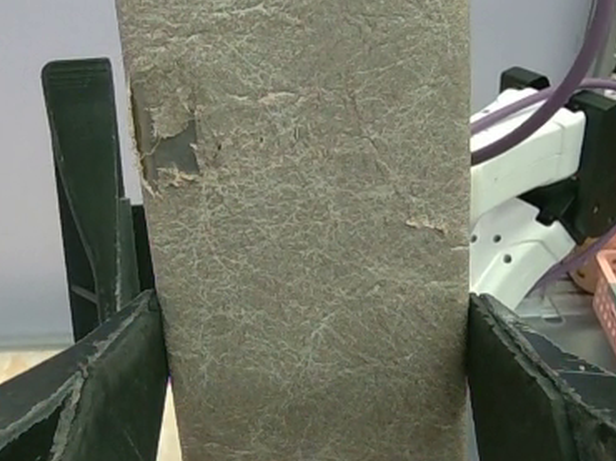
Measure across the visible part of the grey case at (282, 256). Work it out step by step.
True size ≈ 6.2 cm
Edges: (156, 265), (467, 243)
Size in pixels = √((467 − 156)² + (265 − 243)²) = 312 px
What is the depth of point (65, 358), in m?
0.104
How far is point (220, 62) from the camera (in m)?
0.116
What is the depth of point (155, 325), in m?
0.127
